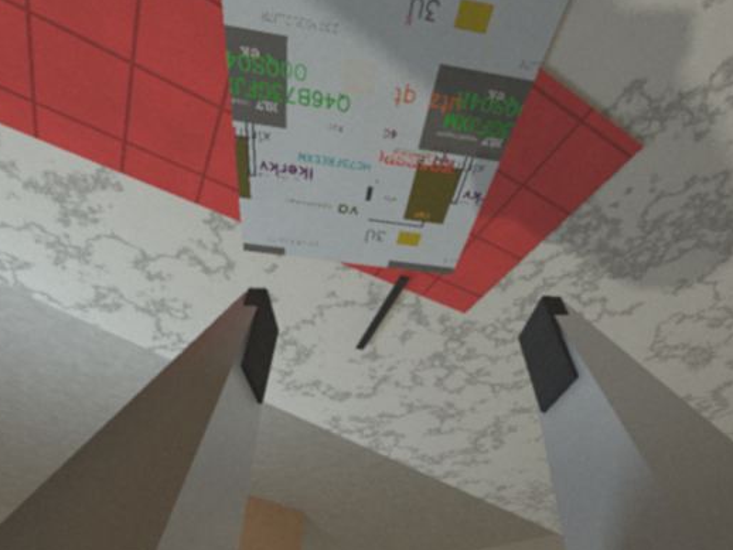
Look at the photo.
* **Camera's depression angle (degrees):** 49
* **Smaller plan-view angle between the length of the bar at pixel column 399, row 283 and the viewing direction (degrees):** 23
